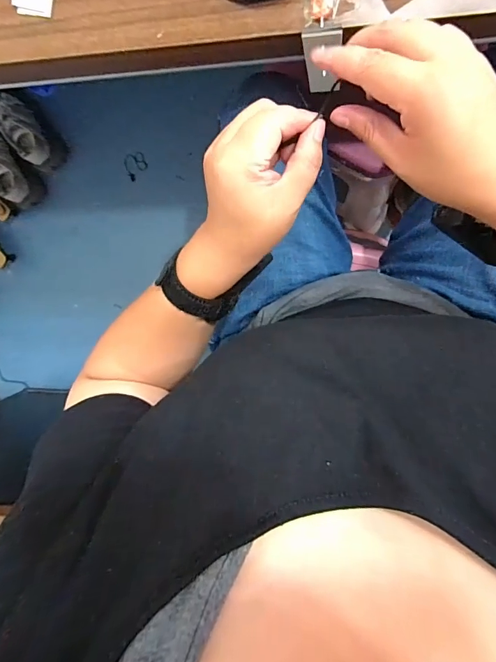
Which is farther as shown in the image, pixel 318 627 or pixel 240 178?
pixel 240 178

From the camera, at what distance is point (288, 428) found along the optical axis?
237mm

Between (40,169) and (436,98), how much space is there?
119.4 centimetres

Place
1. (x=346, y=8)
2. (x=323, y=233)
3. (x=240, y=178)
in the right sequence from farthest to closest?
(x=323, y=233), (x=346, y=8), (x=240, y=178)

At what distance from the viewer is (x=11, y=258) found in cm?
119.5

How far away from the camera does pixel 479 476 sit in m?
0.198

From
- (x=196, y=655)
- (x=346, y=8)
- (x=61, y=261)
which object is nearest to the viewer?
(x=196, y=655)

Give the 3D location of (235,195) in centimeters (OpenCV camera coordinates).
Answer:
(-0.6, -8.9, 24.0)

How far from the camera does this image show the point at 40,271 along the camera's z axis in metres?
1.233

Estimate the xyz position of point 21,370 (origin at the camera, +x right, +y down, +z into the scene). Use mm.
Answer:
(-672, 92, 1285)

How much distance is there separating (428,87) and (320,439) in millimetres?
196

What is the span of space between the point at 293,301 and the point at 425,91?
0.876ft

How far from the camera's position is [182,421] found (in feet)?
0.844

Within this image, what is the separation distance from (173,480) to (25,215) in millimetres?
1182

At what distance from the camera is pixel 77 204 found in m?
1.166

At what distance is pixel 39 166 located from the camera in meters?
1.094

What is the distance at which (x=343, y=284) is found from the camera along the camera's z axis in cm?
42.0

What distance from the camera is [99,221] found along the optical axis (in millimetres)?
1193

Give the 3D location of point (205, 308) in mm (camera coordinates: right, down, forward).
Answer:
(-32, -24, 325)

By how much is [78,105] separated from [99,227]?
34.1cm

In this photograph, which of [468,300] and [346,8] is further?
[468,300]

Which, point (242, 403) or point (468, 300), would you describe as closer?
point (242, 403)

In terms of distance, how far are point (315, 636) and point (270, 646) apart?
18 mm
